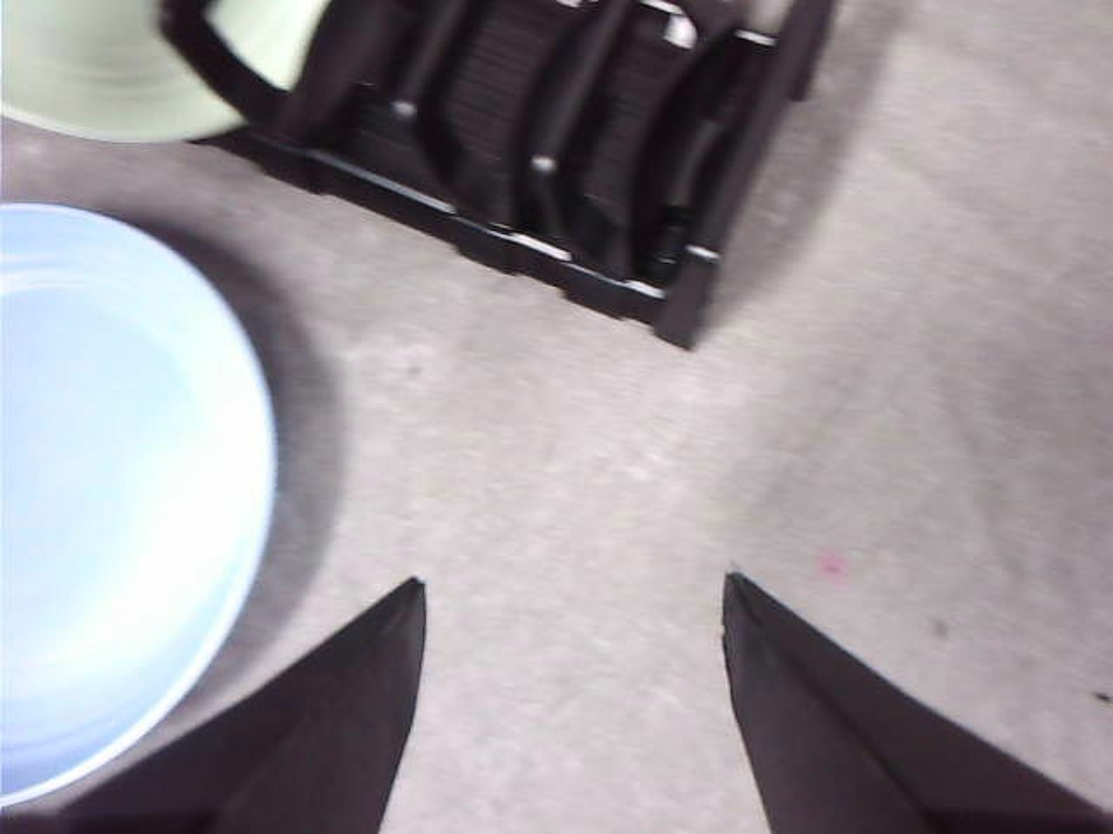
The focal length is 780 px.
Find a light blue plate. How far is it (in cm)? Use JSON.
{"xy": [136, 442], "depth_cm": 28.1}
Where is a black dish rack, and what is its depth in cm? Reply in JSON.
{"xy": [581, 143], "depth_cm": 22.6}
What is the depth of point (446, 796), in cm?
25.3
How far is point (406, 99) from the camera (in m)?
0.219
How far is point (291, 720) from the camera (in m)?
0.081
